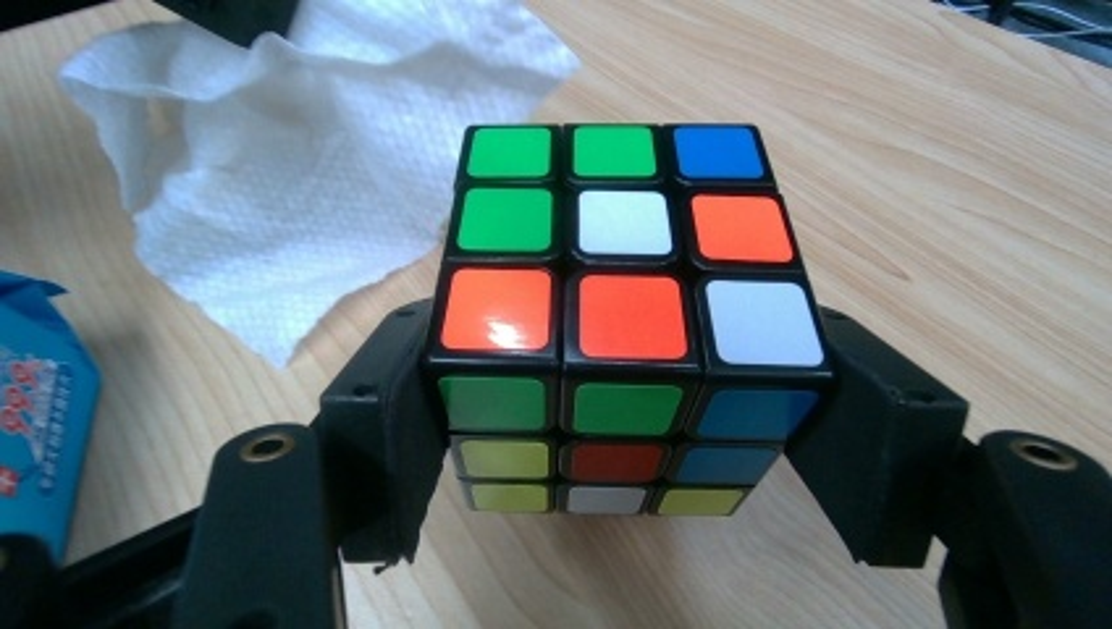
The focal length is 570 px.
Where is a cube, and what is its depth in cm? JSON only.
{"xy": [628, 281], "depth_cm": 7.4}
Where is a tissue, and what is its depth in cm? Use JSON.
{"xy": [308, 169], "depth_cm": 19.0}
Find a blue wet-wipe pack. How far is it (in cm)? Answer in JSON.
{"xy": [40, 420], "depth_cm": 14.6}
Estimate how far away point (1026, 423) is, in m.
0.163
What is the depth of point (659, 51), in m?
0.289
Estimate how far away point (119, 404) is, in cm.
17.4
